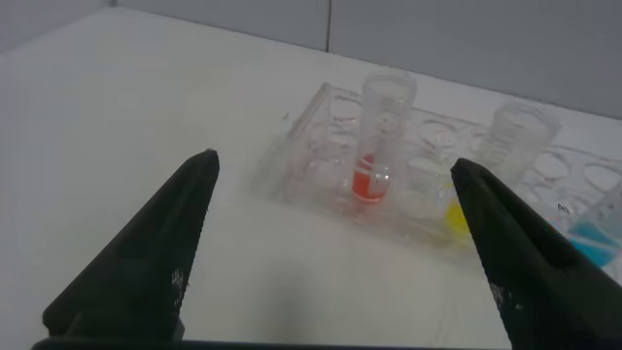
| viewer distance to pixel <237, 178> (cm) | 30.3 |
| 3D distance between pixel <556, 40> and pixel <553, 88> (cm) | 5.8 |
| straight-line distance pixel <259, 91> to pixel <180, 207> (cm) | 33.1 |
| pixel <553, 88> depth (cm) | 36.1 |
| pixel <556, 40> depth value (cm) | 32.8 |
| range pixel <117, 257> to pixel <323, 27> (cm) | 41.4 |
